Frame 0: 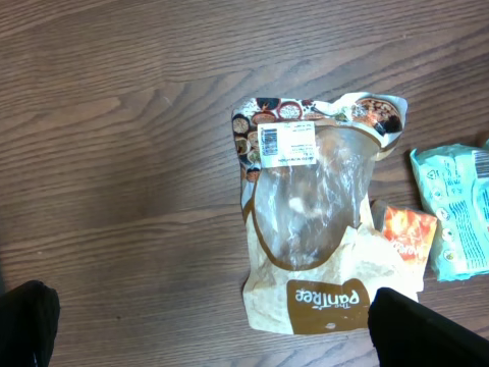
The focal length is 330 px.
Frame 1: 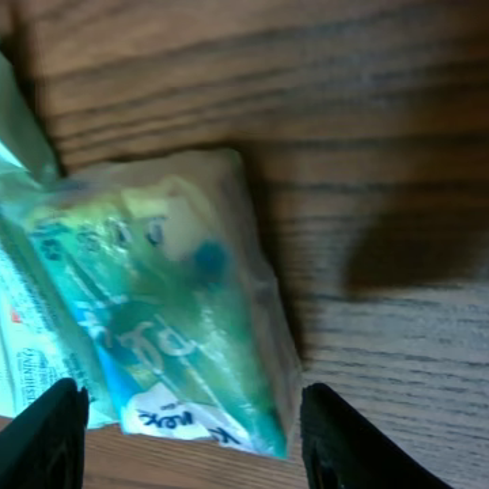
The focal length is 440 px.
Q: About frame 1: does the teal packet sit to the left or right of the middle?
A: left
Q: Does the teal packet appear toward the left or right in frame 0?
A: right
